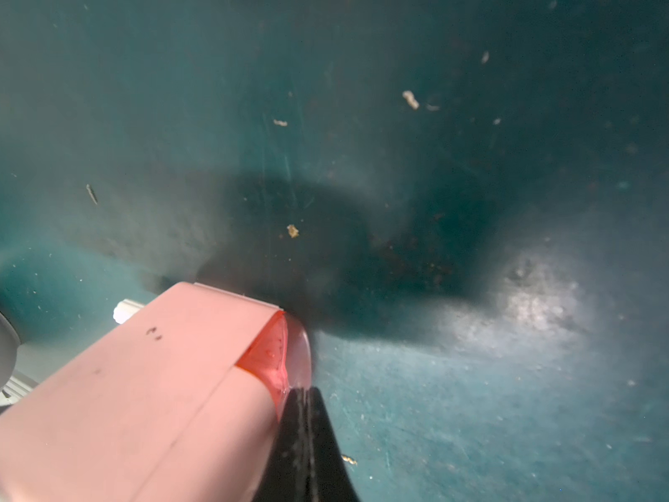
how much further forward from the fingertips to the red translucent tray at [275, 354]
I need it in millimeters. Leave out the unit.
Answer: 13
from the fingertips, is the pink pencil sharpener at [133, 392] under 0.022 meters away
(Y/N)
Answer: N
